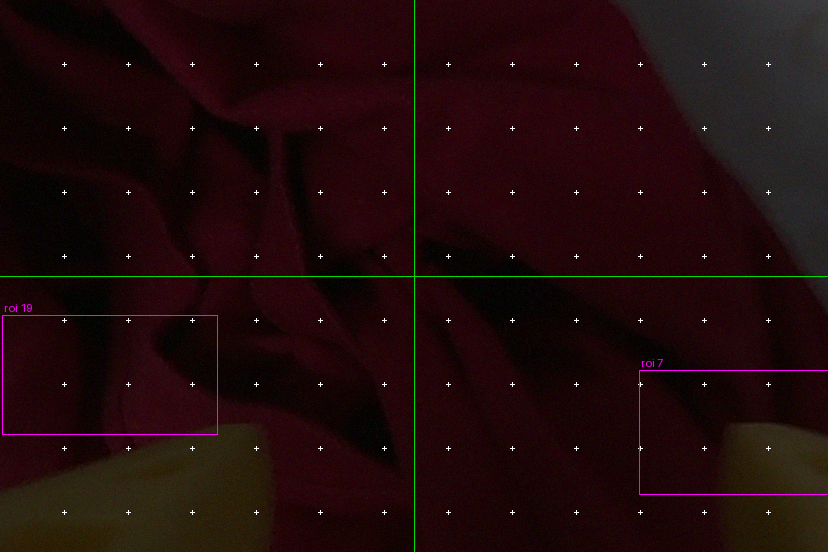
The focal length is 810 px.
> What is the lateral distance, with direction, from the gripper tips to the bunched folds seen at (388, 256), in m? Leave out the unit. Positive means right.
-0.022
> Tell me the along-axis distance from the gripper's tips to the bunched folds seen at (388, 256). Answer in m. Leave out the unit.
0.075
